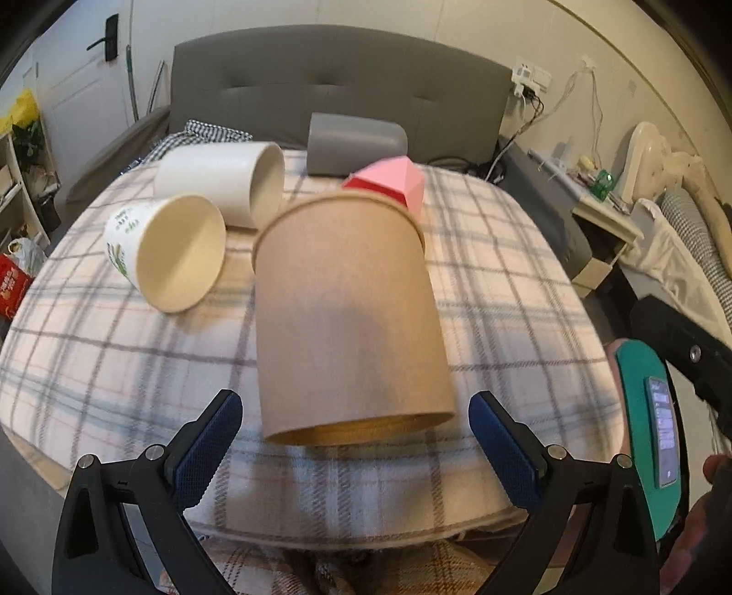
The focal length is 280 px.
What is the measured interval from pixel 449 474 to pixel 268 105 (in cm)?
97.8

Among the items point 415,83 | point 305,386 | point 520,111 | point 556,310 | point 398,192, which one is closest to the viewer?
point 305,386

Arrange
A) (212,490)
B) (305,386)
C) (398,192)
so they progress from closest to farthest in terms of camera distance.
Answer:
1. (305,386)
2. (212,490)
3. (398,192)

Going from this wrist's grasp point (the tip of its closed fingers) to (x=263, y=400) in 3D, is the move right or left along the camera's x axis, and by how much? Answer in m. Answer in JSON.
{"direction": "left", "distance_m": 0.032}

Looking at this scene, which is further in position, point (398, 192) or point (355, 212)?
point (398, 192)

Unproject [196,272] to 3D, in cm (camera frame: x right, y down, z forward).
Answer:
(-10.5, -2.7, 16.4)

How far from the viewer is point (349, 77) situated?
620mm

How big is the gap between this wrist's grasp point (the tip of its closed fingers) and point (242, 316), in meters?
0.084

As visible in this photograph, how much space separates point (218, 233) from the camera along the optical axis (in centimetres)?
16.7

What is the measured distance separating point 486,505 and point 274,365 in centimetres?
13.0

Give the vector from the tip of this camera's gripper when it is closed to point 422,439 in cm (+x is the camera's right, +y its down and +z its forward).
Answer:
(3.5, 3.1, 0.3)

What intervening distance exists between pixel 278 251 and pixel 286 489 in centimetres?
10.6

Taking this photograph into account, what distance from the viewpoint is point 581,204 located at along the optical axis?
0.634 metres

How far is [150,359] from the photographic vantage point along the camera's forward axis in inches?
5.34

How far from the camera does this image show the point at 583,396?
0.159 meters

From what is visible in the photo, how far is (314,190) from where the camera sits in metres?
0.262

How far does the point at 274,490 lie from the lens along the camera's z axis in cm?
10.9

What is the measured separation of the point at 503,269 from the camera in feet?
0.752

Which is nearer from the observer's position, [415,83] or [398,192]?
[398,192]

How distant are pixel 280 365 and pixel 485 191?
365 millimetres

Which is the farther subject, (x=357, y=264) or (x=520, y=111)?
(x=520, y=111)

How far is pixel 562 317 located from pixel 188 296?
0.301 metres

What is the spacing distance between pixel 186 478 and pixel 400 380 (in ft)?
0.230

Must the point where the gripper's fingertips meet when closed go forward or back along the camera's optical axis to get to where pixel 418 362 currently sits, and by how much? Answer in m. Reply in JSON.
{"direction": "back", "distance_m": 0.043}

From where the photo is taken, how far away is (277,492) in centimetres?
10.9

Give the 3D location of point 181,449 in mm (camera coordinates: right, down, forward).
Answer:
(-51, 40, 64)

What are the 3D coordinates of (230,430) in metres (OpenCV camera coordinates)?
(-0.047, 0.044, 0.091)
